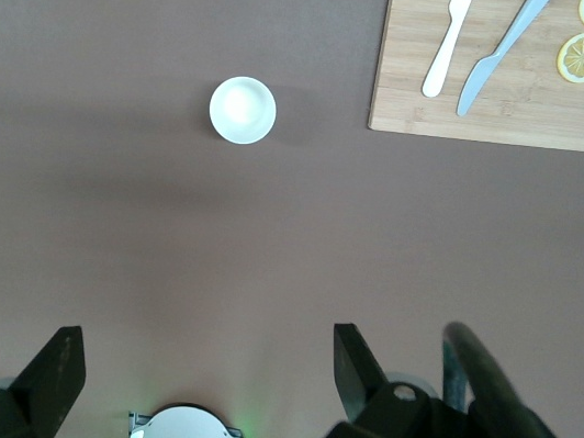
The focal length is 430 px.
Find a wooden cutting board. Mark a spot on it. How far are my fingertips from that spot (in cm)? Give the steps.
Where the fingertips would meet: pixel (208, 330), depth ≈ 16.4 cm
Wooden cutting board: pixel (525, 105), depth ≈ 53.3 cm
Forward = object depth − fingertip depth = 53.3 − 16.4 = 36.9 cm
Right of the fingertips ≈ 37.7 cm
Down from the fingertips ≈ -14.9 cm
Distance = √(forward² + right² + down²) = √(36.9² + 37.7² + (-14.9)²) = 54.8 cm
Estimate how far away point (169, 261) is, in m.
0.625
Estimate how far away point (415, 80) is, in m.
0.530
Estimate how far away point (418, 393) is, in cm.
10.1
